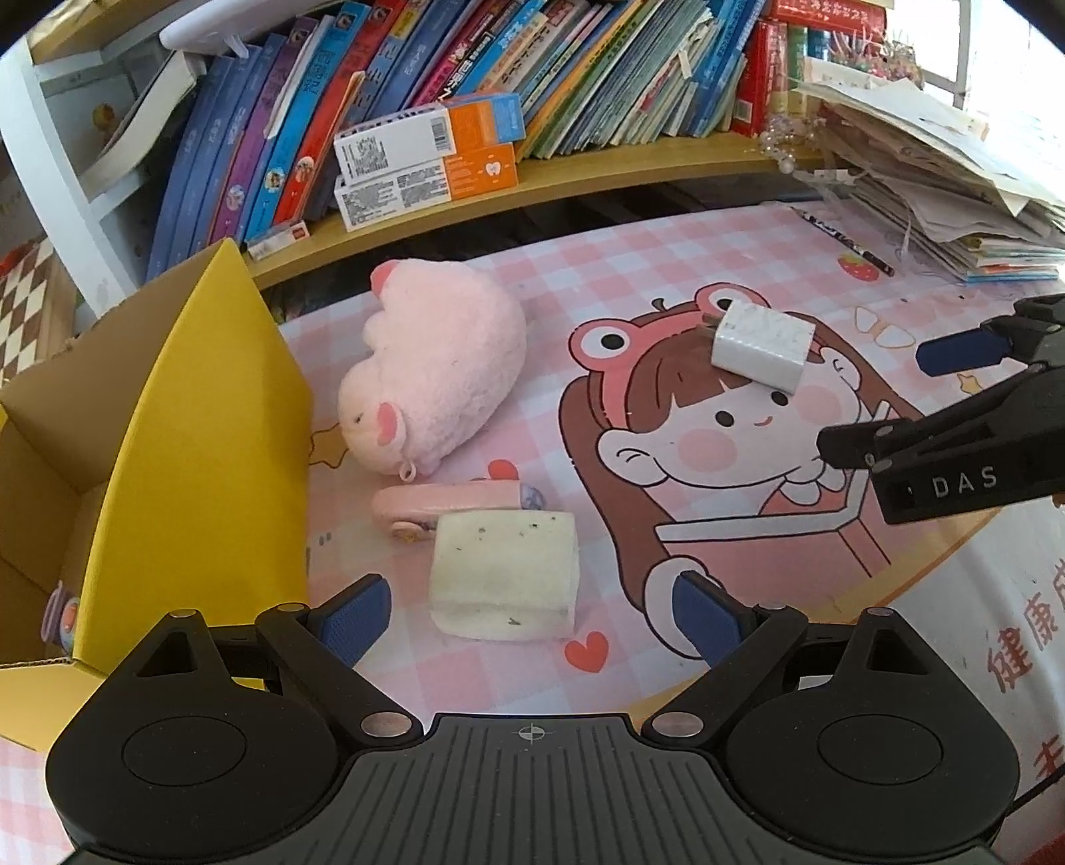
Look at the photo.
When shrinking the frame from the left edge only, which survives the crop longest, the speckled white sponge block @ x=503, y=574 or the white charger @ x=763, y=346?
The white charger
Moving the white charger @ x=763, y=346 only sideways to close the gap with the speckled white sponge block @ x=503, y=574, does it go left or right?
Left
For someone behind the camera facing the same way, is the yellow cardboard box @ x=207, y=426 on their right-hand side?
No
